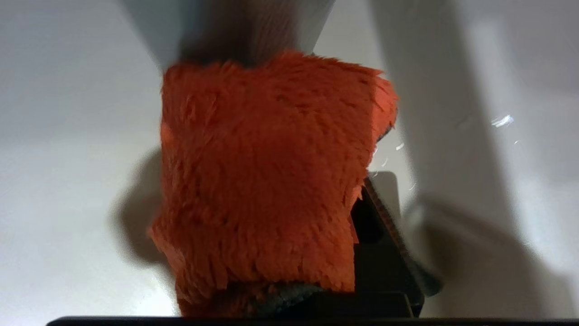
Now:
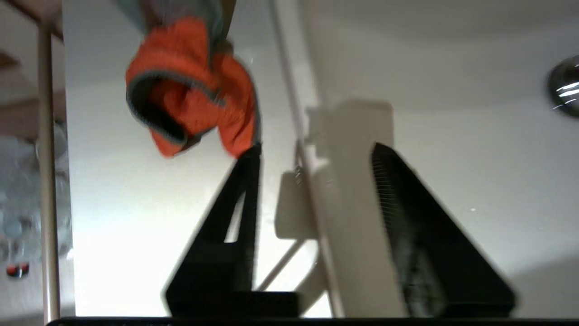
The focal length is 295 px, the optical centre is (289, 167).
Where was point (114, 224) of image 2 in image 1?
out of view
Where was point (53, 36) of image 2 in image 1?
out of view
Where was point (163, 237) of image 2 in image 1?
out of view
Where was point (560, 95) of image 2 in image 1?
out of view
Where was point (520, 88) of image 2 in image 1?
out of view
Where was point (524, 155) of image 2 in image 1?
out of view
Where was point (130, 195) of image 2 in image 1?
out of view
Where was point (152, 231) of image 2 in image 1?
out of view
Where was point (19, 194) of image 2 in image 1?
out of view
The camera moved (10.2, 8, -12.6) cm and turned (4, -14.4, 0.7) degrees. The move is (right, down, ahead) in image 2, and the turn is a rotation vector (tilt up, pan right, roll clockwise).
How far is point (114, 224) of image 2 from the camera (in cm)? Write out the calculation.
Same point in image 1: out of view, so can't triangulate
Depth ≈ 28.1 cm
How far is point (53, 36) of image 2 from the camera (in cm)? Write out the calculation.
Same point in image 1: out of view, so can't triangulate
Depth ≈ 33.8 cm
